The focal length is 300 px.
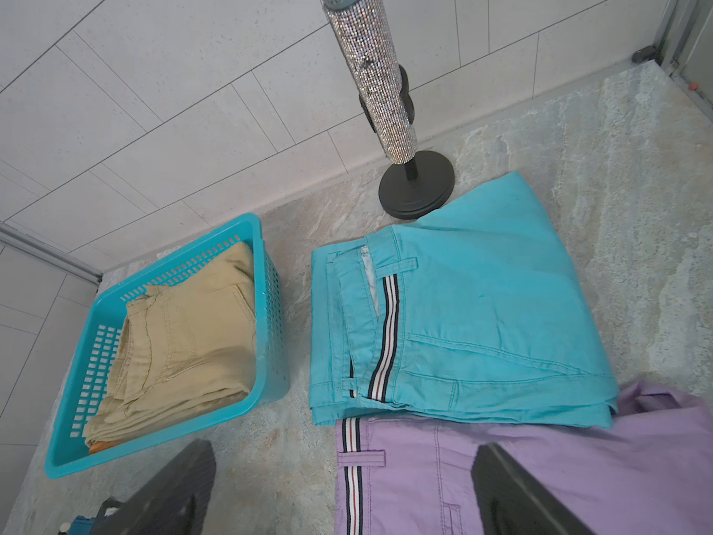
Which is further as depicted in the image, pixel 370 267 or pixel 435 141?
pixel 435 141

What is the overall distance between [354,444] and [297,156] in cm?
42.8

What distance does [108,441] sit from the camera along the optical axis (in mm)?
369

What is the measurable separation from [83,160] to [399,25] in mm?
556

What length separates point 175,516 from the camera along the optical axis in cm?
7.0

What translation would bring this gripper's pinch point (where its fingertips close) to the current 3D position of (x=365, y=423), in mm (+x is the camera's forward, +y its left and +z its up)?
(222, -12, -102)

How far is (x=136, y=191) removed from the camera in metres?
0.568

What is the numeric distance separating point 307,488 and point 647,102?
0.603 meters

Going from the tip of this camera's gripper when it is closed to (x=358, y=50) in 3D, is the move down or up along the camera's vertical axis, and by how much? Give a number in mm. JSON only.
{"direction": "up", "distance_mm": 212}

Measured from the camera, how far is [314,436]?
1.176 ft

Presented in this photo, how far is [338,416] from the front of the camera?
0.341 m

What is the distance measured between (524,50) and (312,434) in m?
0.551

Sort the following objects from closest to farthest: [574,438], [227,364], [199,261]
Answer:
[574,438], [227,364], [199,261]

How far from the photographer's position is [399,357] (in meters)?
0.324

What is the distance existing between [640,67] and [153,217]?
0.852m

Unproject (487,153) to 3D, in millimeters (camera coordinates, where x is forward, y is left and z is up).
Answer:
(451, -192, 156)

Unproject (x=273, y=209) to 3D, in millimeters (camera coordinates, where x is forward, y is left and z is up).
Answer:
(569, 160, 101)

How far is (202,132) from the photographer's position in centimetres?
48.1

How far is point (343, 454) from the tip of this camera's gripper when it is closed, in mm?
261

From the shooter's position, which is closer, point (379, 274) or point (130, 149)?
point (379, 274)

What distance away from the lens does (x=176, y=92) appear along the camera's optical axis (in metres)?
0.431

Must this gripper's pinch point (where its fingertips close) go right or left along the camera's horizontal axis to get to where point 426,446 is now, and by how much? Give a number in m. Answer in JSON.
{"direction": "right", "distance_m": 0.073}

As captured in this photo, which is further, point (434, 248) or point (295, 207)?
point (295, 207)

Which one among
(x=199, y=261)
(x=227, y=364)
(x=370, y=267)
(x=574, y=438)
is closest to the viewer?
(x=574, y=438)

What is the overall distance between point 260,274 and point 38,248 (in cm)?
71.0

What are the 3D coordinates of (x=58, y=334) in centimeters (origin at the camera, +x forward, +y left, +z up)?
(68.7, 71.5, -14.9)

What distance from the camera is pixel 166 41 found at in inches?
14.98
